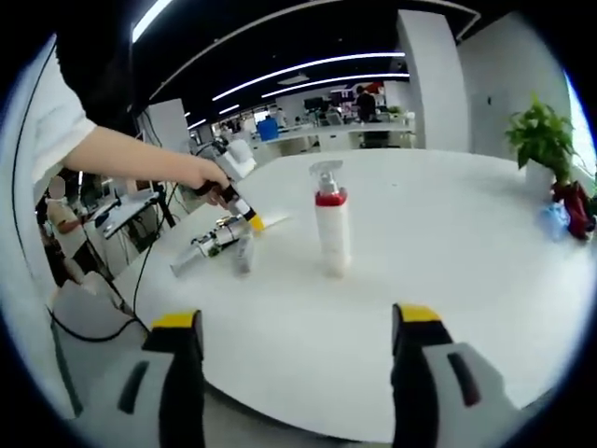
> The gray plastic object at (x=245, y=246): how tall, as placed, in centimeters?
2.8 cm.
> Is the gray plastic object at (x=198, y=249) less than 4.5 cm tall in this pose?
Yes.
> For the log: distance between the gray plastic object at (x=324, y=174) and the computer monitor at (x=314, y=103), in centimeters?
542.1 cm.
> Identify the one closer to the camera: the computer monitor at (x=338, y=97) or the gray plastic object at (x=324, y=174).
The gray plastic object.
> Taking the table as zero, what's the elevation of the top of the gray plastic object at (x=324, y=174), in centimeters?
16.4 cm.
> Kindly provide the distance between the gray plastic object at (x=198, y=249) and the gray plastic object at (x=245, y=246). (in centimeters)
12.5 cm.
